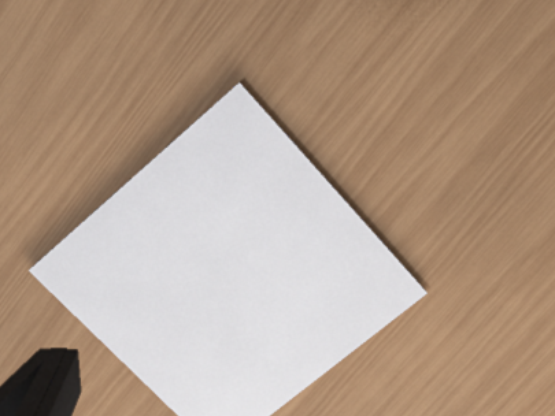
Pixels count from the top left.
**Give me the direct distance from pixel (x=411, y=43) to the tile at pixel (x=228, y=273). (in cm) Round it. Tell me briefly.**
From pixel (x=411, y=43) to the tile at pixel (x=228, y=273) it is 10cm.

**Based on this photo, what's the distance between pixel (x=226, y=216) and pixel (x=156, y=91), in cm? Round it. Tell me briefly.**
Measured point to point, pixel (x=226, y=216) and pixel (x=156, y=91) are 5cm apart.

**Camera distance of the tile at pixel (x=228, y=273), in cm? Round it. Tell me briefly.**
From the lens, the tile at pixel (x=228, y=273) is about 28cm away.

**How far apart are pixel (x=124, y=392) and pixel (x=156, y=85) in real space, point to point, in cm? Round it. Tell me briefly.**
Between pixel (x=124, y=392) and pixel (x=156, y=85), the distance is 12cm.

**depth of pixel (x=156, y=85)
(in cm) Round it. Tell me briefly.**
Relative to the camera, pixel (x=156, y=85) sits at a depth of 26cm.

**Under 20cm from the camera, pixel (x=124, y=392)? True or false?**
False.

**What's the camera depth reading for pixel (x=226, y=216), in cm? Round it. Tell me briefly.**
From the viewpoint of this photo, pixel (x=226, y=216) is 27cm away.

